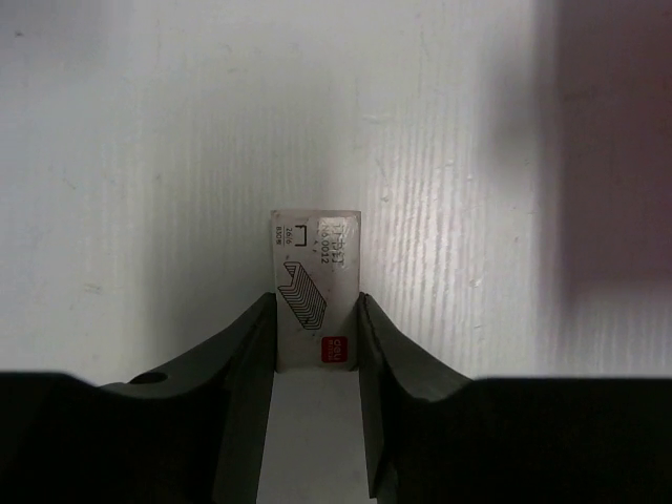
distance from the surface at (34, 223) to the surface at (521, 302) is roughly 18.4 centimetres
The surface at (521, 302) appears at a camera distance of 15.1 centimetres.
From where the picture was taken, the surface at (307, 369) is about 13.5 centimetres away.
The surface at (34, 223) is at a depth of 15.2 centimetres.
